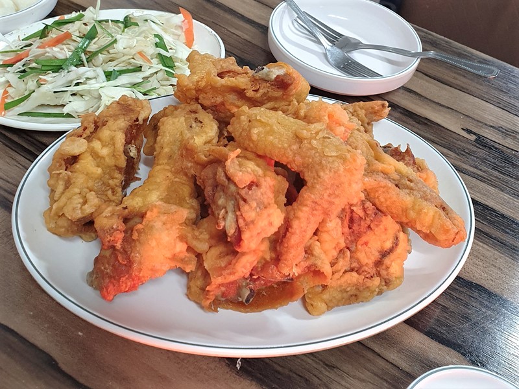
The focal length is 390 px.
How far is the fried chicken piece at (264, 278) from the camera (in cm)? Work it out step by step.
Endpoints: (188, 277), (328, 278)
True span ≈ 8.0 cm
Span in the image = √((328 − 188)² + (278 − 277)²) = 140 px
Depth = focal length × true span ÷ span in the image = 390 × 8.0 ÷ 140 = 22.3 cm
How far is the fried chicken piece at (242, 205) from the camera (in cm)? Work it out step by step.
Endpoints: (211, 149), (278, 229)
True span ≈ 6.0 cm
Span in the image = √((278 − 211)² + (229 − 149)²) = 104 px
Depth = focal length × true span ÷ span in the image = 390 × 6.0 ÷ 104 = 22.5 cm
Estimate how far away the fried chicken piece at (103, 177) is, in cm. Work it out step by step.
Endpoints: (121, 97), (88, 241)
True span ≈ 9.6 cm
Span in the image = √((121 − 88)² + (241 − 97)²) = 148 px
Depth = focal length × true span ÷ span in the image = 390 × 9.6 ÷ 148 = 25.3 cm
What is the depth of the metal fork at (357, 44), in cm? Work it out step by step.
Endpoints: (309, 19), (498, 74)
True span ≈ 19.2 cm
Span in the image = √((498 − 309)² + (74 − 19)²) = 197 px
Depth = focal length × true span ÷ span in the image = 390 × 19.2 ÷ 197 = 38.0 cm
